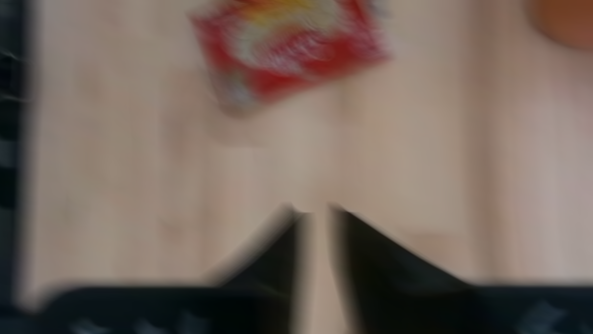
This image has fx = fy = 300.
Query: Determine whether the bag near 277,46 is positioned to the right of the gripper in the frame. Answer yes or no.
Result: No
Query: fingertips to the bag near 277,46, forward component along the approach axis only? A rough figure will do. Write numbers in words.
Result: Twenty-two centimetres
